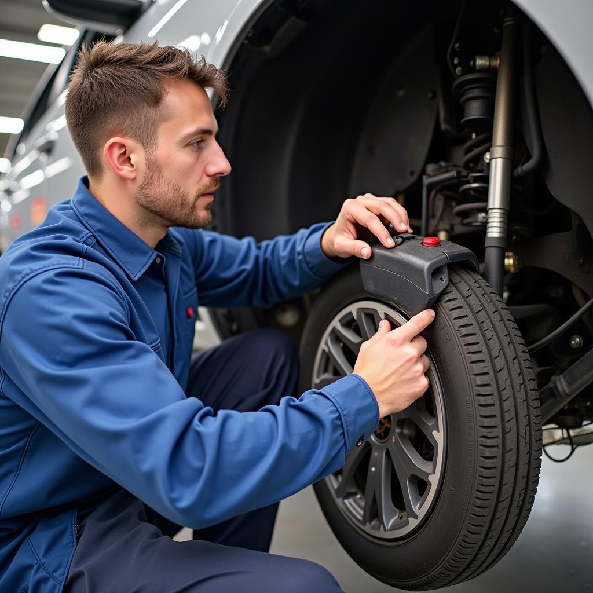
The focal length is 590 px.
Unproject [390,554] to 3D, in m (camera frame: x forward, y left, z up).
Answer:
(1.10, -0.17, -0.48)

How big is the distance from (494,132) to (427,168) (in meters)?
0.25

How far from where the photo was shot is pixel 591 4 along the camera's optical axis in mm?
812

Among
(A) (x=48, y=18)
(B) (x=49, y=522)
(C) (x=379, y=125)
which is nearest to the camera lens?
(B) (x=49, y=522)

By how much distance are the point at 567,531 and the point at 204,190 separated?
4.19 ft

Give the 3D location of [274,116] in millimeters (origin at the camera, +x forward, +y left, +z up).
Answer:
(1593, 60, 484)

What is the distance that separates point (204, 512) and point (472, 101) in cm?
86

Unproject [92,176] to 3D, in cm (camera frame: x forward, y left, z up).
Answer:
(117, 40, 24)

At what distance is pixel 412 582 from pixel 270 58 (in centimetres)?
123

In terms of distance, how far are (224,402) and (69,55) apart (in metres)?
1.82

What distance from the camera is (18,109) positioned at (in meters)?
11.8

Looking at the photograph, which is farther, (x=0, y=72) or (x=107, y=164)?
(x=0, y=72)

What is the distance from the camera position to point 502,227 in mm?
1021

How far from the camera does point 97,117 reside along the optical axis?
1139mm

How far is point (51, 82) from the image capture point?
284cm

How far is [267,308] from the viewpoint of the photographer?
66.6 inches

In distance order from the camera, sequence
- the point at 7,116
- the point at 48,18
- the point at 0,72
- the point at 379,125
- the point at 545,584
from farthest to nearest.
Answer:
the point at 7,116 > the point at 0,72 > the point at 48,18 > the point at 379,125 > the point at 545,584

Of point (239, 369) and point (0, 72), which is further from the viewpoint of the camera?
point (0, 72)

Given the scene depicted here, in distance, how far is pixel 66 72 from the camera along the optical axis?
2453 mm

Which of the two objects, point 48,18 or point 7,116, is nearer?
point 48,18

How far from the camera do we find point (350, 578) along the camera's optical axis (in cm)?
136

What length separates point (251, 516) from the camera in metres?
1.27

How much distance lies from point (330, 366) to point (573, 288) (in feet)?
1.71
